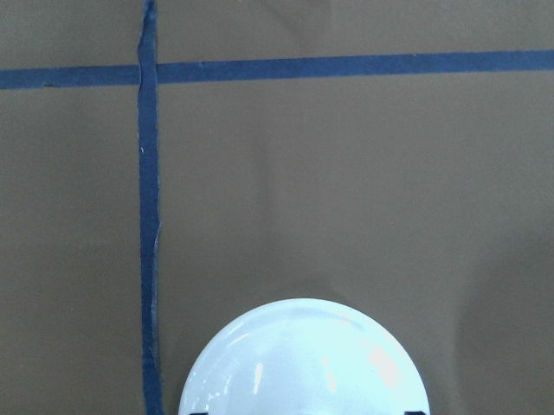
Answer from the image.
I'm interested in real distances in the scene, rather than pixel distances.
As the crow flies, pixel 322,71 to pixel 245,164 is 5.8 centimeters.
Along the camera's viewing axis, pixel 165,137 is 18.9 centimeters out.
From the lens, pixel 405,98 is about 19.0 centimeters away.
